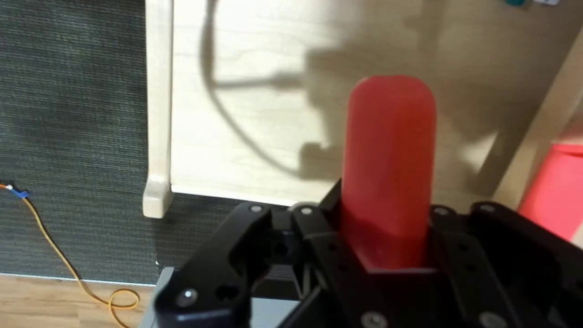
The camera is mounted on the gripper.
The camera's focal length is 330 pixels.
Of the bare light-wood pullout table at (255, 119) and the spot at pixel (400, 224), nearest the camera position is the spot at pixel (400, 224).
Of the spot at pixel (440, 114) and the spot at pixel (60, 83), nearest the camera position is the spot at pixel (440, 114).
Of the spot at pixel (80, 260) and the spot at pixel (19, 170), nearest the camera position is the spot at pixel (19, 170).
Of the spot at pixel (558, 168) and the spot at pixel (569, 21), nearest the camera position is the spot at pixel (558, 168).
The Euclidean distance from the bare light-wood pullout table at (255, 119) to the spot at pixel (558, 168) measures 21.6cm.
